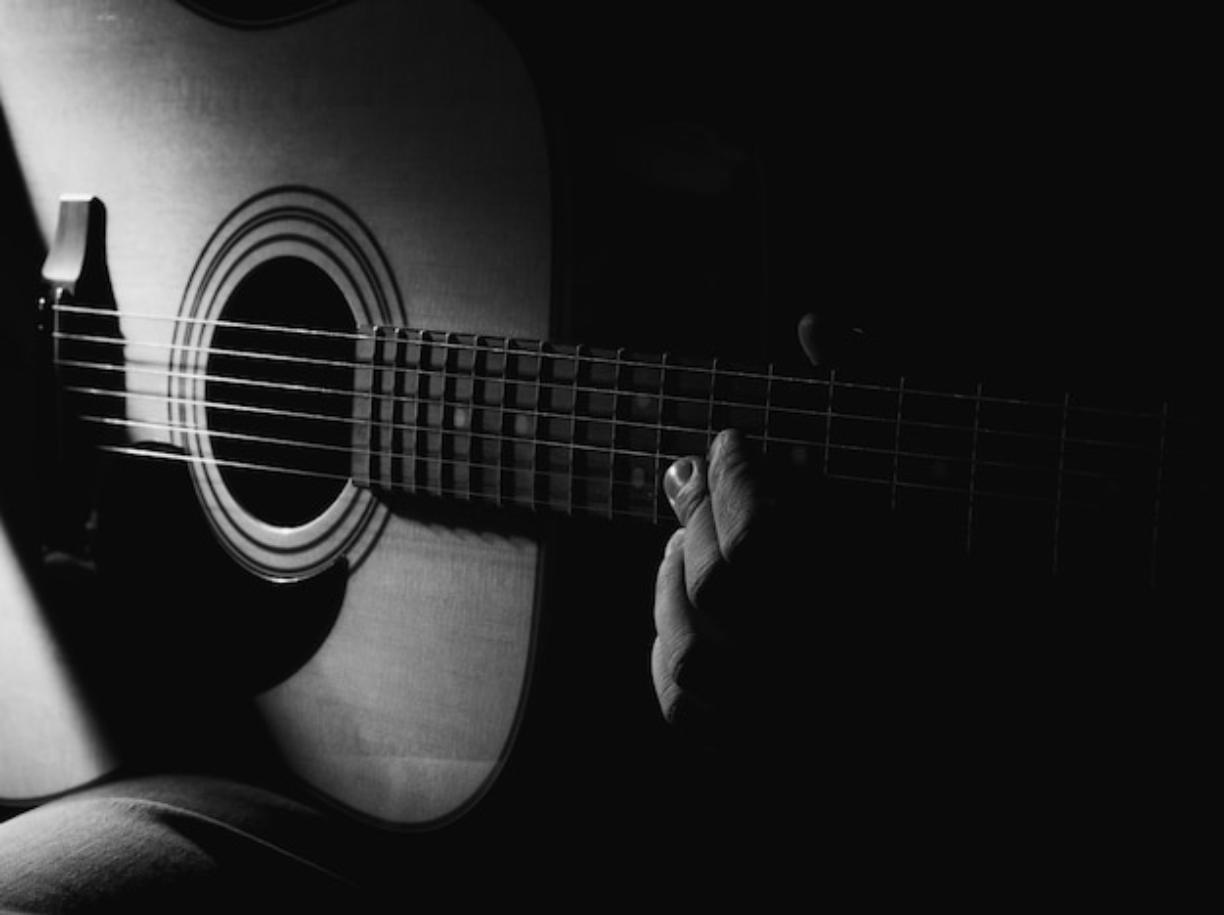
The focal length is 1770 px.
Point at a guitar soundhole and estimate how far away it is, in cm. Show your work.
Pixel: (282, 392)
Edges: (280, 524), (284, 259)
Span in pixels = √((284 - 280)² + (524 - 259)²) = 265 px
True span ≈ 9.9 cm
Depth = focal length × true span / span in pixels = 1770 × 9.9 / 265 = 66.1 cm
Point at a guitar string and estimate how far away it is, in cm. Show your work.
Pixel: (569, 360)
Edges: (53, 305), (1156, 415)
Span in pixels = √((1156 - 53)² + (415 - 305)²) = 1108 px
True span ≈ 35.6 cm
Depth = focal length × true span / span in pixels = 1770 × 35.6 / 1108 = 56.9 cm
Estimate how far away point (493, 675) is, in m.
0.598
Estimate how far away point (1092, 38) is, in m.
0.581
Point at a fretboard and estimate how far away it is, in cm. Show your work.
Pixel: (792, 421)
Edges: (358, 403), (1168, 474)
Span in pixels = √((1168 - 358)² + (474 - 403)²) = 813 px
True span ≈ 24.8 cm
Depth = focal length × true span / span in pixels = 1770 × 24.8 / 813 = 54.0 cm
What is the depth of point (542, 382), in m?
0.567
